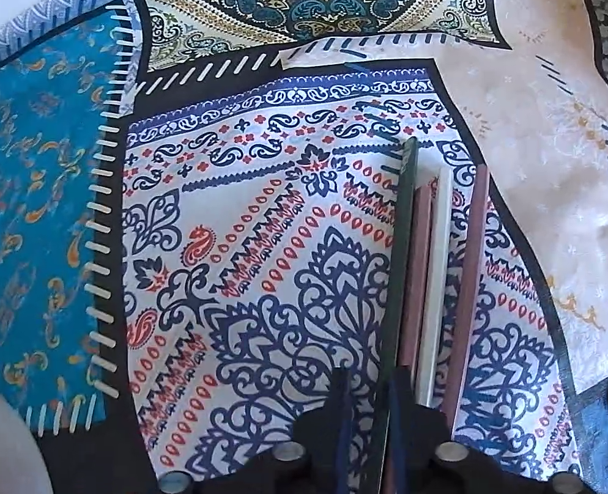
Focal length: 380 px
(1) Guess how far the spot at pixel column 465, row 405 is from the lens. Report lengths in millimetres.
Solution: 120 millimetres
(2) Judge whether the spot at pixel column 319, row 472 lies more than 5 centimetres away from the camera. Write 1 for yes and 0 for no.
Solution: 1
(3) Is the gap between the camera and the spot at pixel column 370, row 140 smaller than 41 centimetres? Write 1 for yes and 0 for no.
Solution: 1
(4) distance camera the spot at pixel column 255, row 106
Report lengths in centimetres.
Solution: 17.5 centimetres
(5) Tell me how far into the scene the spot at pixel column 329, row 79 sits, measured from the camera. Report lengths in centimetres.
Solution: 18.5 centimetres
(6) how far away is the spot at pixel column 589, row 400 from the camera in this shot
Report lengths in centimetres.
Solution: 11.7 centimetres
